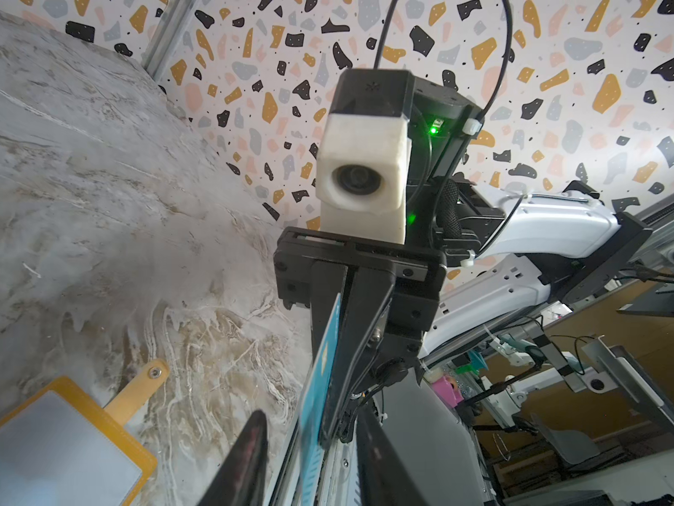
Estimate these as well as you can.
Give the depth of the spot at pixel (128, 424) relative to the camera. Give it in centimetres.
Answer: Looks like 22.5 cm.
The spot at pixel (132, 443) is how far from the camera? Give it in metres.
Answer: About 0.216 m from the camera.
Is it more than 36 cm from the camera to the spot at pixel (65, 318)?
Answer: no
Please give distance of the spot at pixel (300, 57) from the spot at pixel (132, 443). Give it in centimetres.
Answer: They're about 73.4 cm apart.
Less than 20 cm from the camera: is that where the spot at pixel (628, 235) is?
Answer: no
